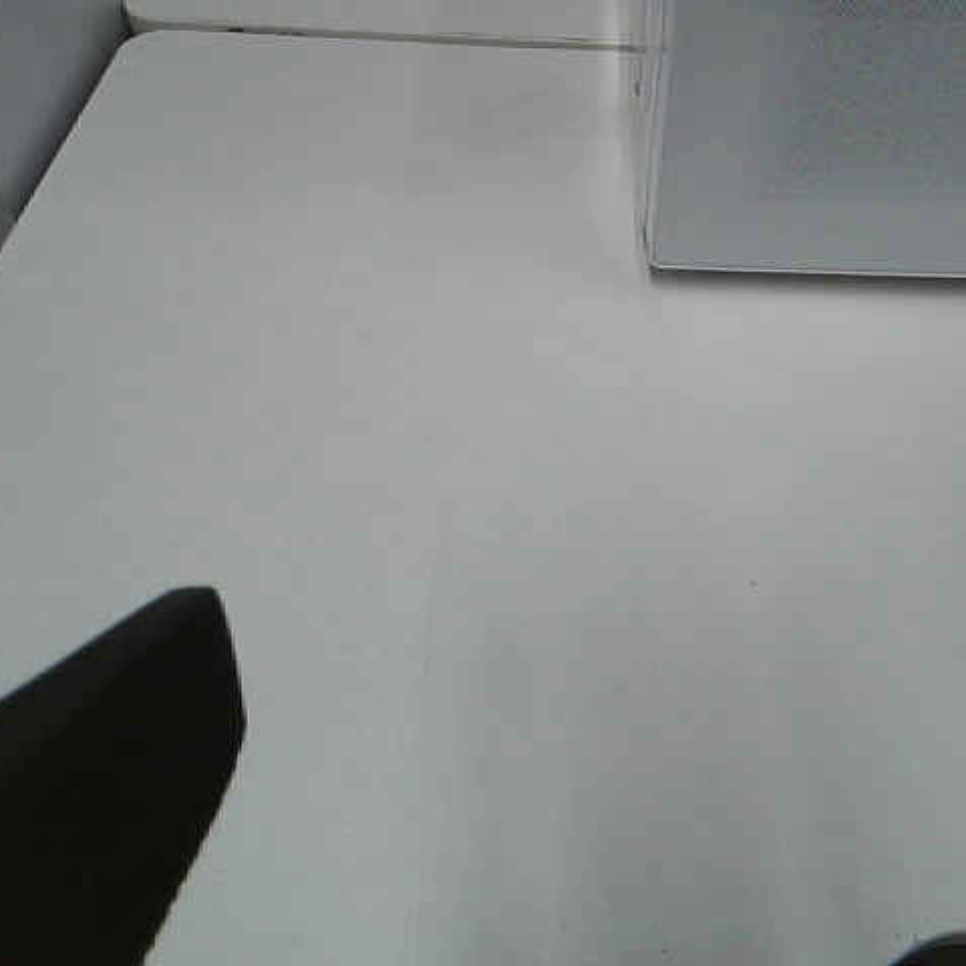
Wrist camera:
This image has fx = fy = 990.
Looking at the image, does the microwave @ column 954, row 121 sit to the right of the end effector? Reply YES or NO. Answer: YES
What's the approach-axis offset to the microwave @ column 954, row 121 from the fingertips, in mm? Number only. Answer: 387
